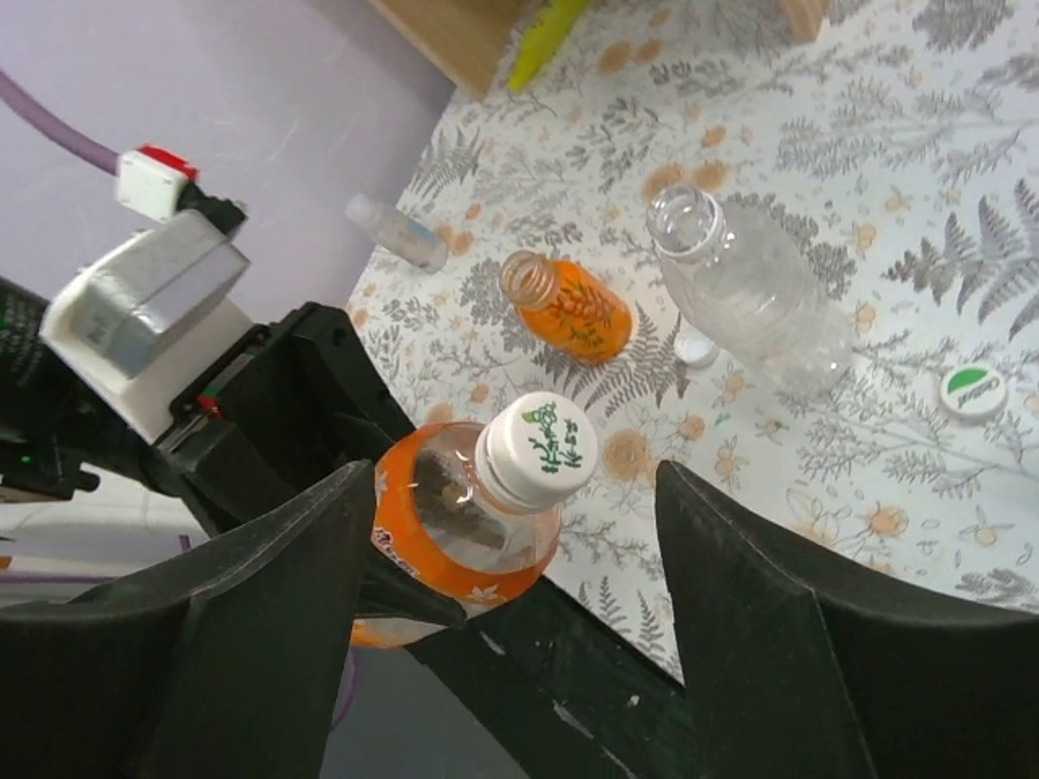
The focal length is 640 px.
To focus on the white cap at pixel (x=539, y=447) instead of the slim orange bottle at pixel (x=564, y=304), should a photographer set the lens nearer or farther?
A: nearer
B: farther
A

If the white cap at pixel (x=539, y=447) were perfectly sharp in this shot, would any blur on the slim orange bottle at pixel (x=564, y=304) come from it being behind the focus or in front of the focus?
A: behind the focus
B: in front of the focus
A

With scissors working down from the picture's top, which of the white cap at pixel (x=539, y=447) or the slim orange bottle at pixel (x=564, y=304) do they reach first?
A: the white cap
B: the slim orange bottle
B

